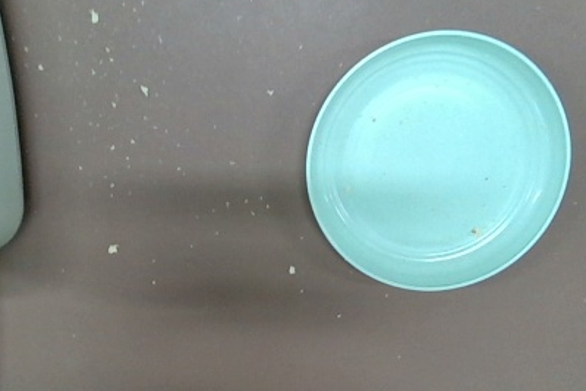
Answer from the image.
How wide should I open the fingers to get around the blue plate at pixel x=438, y=158? Answer in a sentence.
Answer: The blue plate at pixel x=438, y=158 is roughly 0.200 m across.
Camera-to-blue plate at pixel x=438, y=158 range? Answer in a sentence.
Answer: The blue plate at pixel x=438, y=158 has a depth from the camera of 0.448 m.
